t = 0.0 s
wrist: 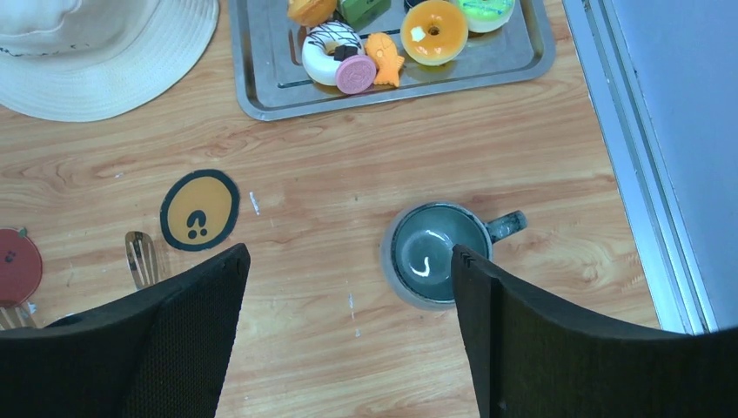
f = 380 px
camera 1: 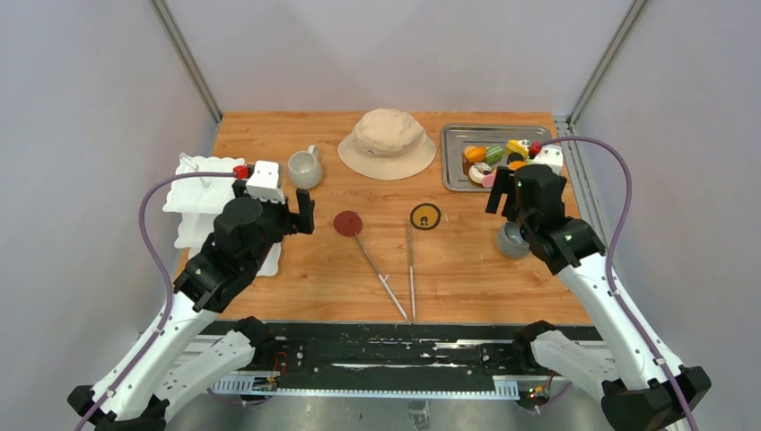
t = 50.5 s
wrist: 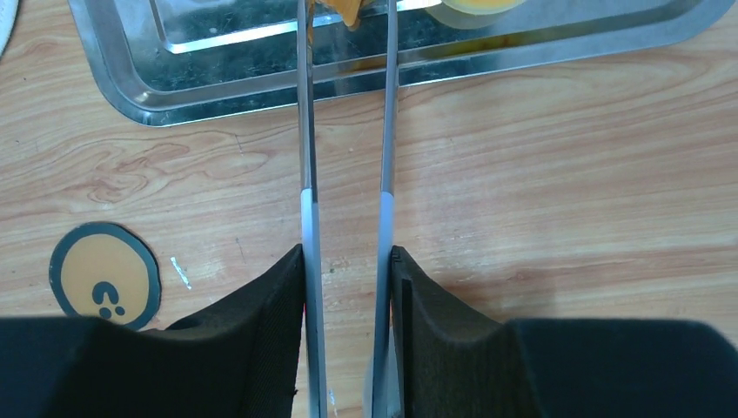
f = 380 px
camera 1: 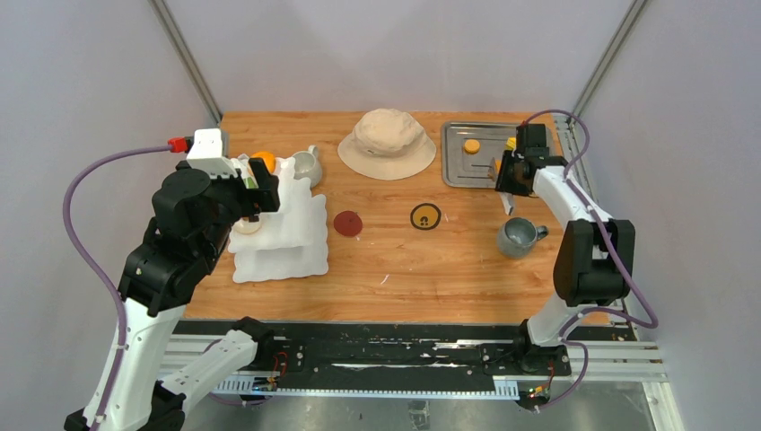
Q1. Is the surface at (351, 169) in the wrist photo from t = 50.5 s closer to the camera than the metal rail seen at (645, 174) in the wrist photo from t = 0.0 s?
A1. Yep

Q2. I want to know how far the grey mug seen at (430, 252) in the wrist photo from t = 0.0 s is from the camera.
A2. Approximately 368 millimeters

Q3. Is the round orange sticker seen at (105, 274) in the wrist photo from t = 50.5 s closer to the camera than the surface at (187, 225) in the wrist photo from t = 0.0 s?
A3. Yep

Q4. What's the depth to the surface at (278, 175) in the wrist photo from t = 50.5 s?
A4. Approximately 237 millimeters

